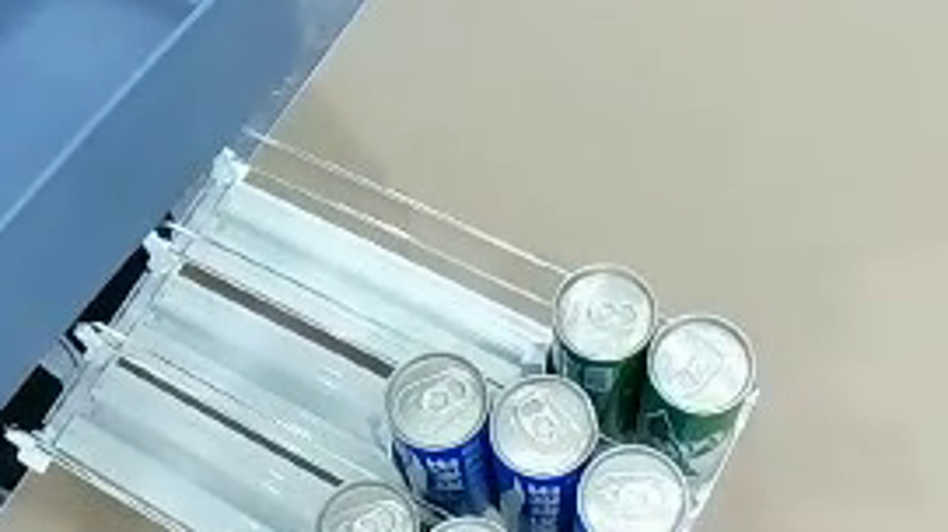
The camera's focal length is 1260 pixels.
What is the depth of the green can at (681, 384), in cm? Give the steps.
True size: about 4.9 cm
Endpoints: (648, 368), (739, 413)
Size in pixels = sqrt((739 - 648)^2 + (413 - 368)^2) = 102 px
Depth = focal length * true size / size in pixels = 1260 * 4.9 / 102 = 60.5 cm
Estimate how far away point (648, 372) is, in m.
0.584
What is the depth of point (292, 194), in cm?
81.8
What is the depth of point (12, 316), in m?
0.542
